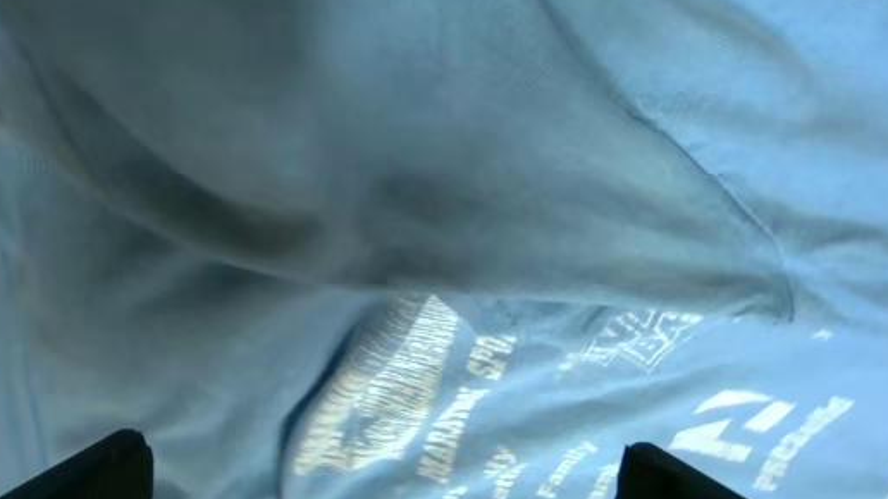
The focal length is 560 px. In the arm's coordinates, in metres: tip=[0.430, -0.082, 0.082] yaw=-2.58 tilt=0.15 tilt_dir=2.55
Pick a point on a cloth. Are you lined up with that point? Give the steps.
Cloth: pixel (415, 222)
Where the gripper would land: (369, 217)
Offset right in the picture ~ 0.014 m
Offset up in the picture ~ -0.002 m
Picture right, in the arm's axes = (cos(yaw), sin(yaw)) = (cos(-2.58), sin(-2.58)) = (-0.846, -0.533)
Picture up, in the arm's axes = (-sin(yaw), cos(yaw)) = (0.533, -0.846)
Move = offset right * picture right + offset up * picture up = 0.014 * (-0.846, -0.533) + (-0.002) * (0.533, -0.846) = (-0.013, -0.006) m
Target = tip + move = (0.430, -0.082) + (-0.013, -0.006) = (0.417, -0.088) m
Distance to move = sqrt((-0.013)**2 + (-0.006)**2) = 0.014 m
Lined up (within 0.02 m)? 0.014 < 0.02, so yes
